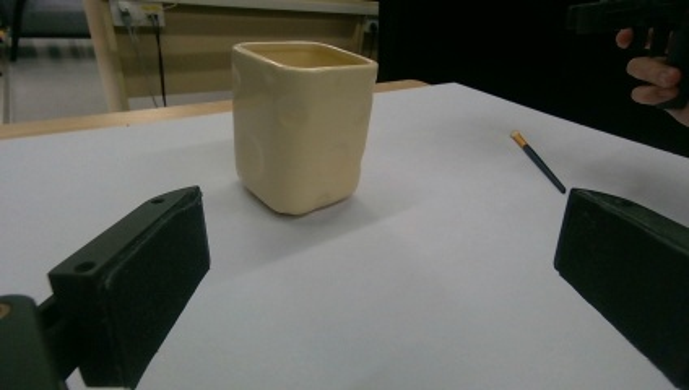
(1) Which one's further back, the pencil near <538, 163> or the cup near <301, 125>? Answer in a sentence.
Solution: Comparing the pencil near <538, 163> with the cup near <301, 125>, the object at greater depth is the pencil.
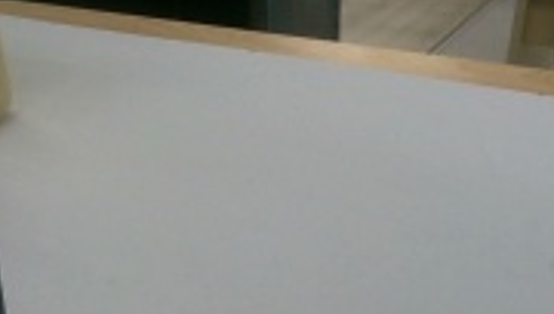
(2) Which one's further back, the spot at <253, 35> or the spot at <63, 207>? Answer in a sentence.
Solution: Comparing the spot at <253, 35> with the spot at <63, 207>, the object at greater depth is the spot at <253, 35>.
